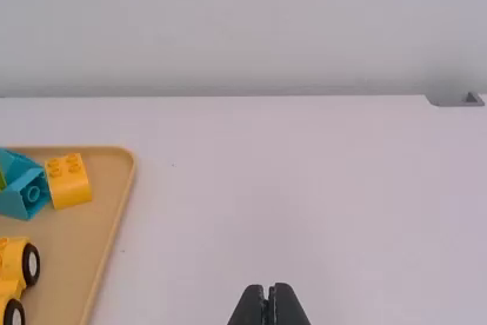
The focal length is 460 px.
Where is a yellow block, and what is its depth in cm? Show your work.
Position in the image: (67, 181)
Edge pixels: (49, 184), (87, 176)
Size in the image = √((87 - 49)² + (184 - 176)²) = 39 px
Actual size ≈ 3.1 cm
Depth = focal length · actual size / size in the image = 460 · 3.1 / 39 = 36.6 cm
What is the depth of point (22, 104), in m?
0.54
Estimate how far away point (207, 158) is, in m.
0.45
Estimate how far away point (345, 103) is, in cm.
54.7
